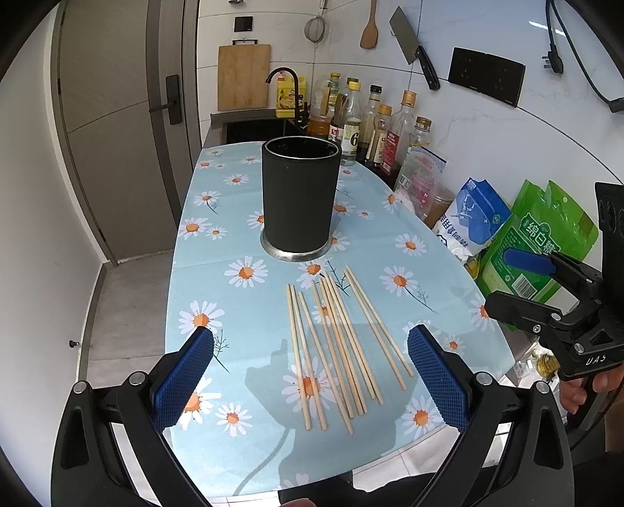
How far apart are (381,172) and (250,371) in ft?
1.787

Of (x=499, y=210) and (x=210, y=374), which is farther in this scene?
(x=499, y=210)

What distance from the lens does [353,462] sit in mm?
176

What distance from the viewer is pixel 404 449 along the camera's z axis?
184 millimetres

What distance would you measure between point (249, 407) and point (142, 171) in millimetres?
1427

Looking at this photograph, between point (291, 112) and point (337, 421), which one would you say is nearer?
point (337, 421)

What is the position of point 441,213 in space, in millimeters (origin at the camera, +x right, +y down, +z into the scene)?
(247, -91, 413)

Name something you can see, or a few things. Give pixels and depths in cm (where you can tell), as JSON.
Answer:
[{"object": "daisy-print tablecloth", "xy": [218, 273], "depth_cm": 33.6}, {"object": "black cylindrical holder", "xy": [298, 199], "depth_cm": 29.9}, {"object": "door", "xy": [117, 137]}, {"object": "tap", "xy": [296, 92], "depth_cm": 92.4}, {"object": "blue-white bag", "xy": [476, 218], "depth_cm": 33.2}, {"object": "green bag", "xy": [538, 234]}]

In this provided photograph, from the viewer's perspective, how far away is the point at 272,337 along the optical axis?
0.904 ft

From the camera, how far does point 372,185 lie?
0.570 meters

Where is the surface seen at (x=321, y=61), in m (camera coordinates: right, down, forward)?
(0.038, -0.959, 0.864)

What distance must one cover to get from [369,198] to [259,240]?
0.277 m

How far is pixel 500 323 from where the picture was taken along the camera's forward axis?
30.2cm

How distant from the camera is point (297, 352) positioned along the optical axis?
263 millimetres

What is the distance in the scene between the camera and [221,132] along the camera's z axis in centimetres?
86.7

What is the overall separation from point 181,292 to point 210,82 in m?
1.133

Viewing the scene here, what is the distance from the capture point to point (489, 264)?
0.338 m

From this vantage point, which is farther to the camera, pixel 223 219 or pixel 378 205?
pixel 378 205
